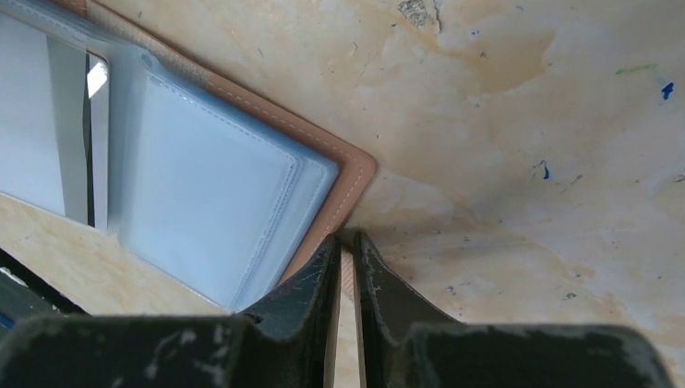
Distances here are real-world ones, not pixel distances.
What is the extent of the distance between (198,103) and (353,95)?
0.050 meters

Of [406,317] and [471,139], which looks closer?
[406,317]

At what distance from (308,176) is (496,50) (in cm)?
6.6

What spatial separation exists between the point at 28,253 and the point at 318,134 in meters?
0.205

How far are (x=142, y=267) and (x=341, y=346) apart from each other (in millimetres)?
107

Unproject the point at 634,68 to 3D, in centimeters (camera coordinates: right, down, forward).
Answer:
(7.0, -3.0, 9.1)

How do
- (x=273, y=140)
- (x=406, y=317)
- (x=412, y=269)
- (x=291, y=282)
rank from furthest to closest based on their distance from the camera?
(x=412, y=269) > (x=273, y=140) > (x=291, y=282) > (x=406, y=317)

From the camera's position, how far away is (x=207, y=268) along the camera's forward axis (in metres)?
0.169

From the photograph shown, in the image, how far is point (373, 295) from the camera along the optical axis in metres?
0.088

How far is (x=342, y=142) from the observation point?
12.6 centimetres

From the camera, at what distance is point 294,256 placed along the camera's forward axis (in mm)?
156

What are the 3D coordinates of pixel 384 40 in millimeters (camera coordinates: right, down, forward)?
(11, -41, 104)

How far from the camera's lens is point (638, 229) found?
115mm

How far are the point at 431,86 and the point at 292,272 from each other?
0.092m

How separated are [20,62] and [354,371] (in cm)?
19.0

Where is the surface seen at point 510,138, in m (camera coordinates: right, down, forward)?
(0.047, -0.016, 0.110)

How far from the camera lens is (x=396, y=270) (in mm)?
154

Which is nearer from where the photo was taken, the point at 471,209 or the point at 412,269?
the point at 471,209

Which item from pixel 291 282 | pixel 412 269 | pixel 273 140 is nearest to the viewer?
pixel 291 282

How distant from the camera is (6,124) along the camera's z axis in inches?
5.75

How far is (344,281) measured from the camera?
0.165 metres

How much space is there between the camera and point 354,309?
177 mm

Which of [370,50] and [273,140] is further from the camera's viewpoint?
[273,140]
